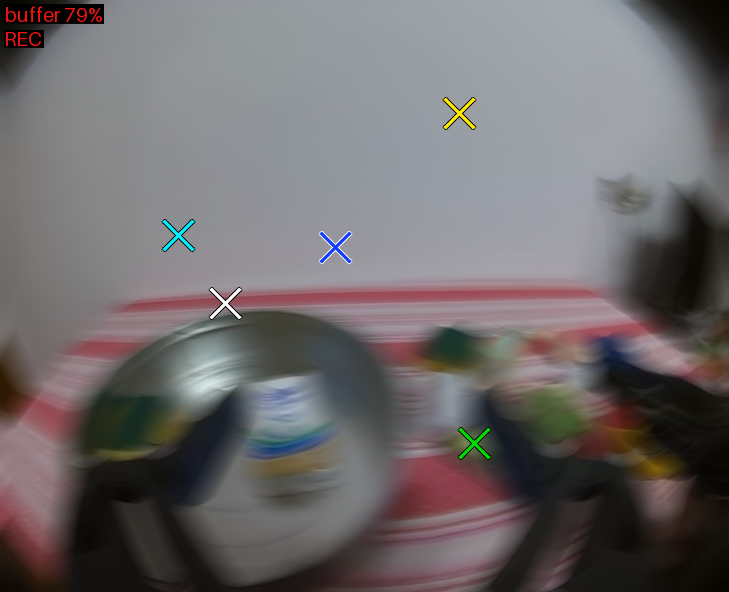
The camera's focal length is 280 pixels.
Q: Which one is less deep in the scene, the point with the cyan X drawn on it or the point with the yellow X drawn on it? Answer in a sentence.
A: Of the point with the cyan X drawn on it and the point with the yellow X drawn on it, the camera is closer to the point with the yellow X drawn on it.
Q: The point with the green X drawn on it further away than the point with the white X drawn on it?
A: No.
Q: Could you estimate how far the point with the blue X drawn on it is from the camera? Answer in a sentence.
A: From the viewpoint of this photo, the point with the blue X drawn on it is 529 mm away.
